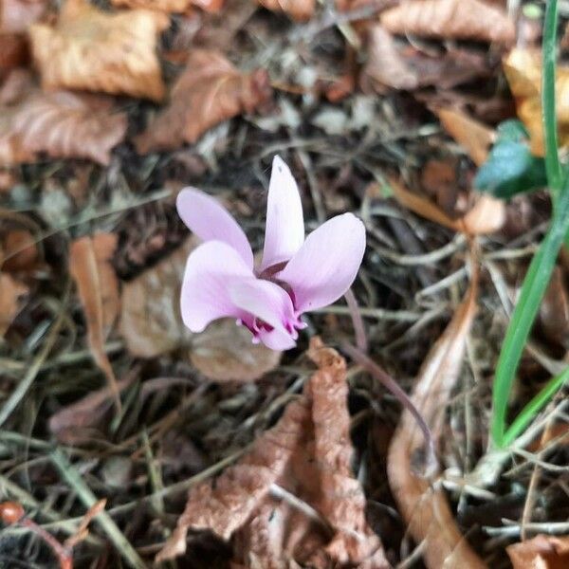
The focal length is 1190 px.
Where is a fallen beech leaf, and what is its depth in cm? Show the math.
Position in the image: (295, 477)
Edge pixels: (242, 564), (344, 363)
Span in the image = √((344 - 242)² + (564 - 363)²) = 225 px
Real span ≈ 4.5 cm
Depth = focal length × real span / span in the image = 1190 × 4.5 / 225 = 23.8 cm
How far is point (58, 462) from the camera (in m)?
0.250
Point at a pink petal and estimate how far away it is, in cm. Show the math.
Position in the image: (282, 217)
Edge pixels: (280, 262), (284, 162)
Span in the image = √((284 - 280)² + (262 - 162)²) = 100 px
Real span ≈ 1.6 cm
Depth = focal length × real span / span in the image = 1190 × 1.6 / 100 = 19.0 cm
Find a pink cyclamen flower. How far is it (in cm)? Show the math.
Position in the image: (277, 270)
Edge pixels: (184, 274), (362, 251)
Span in the image = √((362 - 184)² + (274 - 251)²) = 179 px
Real span ≈ 2.9 cm
Depth = focal length × real span / span in the image = 1190 × 2.9 / 179 = 19.3 cm
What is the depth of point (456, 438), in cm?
24.5
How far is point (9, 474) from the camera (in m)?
0.248
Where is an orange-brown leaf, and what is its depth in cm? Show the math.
Position in the image: (98, 292)
Edge pixels: (90, 237), (117, 400)
Span in the image = √((117 - 90)² + (400 - 237)²) = 165 px
Real span ≈ 3.7 cm
Depth = focal length × real span / span in the image = 1190 × 3.7 / 165 = 26.7 cm
